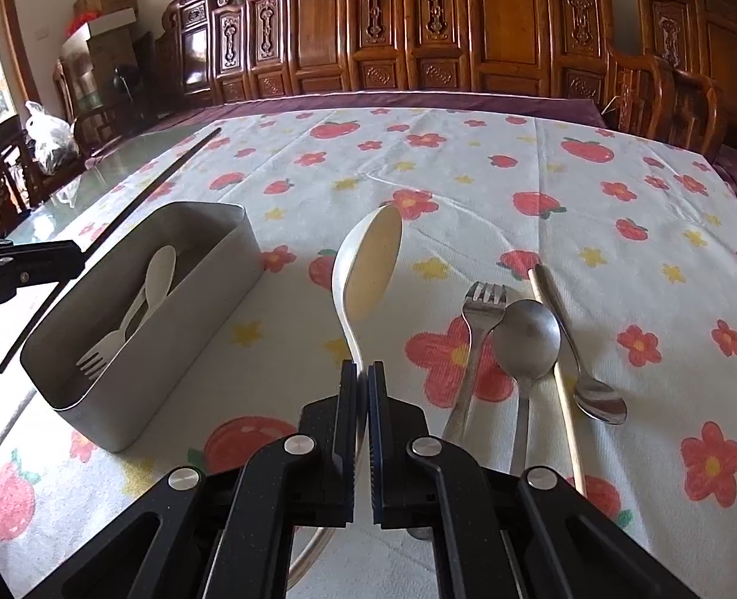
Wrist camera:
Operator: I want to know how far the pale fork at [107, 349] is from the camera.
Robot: About 23.0 cm
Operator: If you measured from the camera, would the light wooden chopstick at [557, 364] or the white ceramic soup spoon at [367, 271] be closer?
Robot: The white ceramic soup spoon
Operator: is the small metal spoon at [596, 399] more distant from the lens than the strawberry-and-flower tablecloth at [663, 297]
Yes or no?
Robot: No
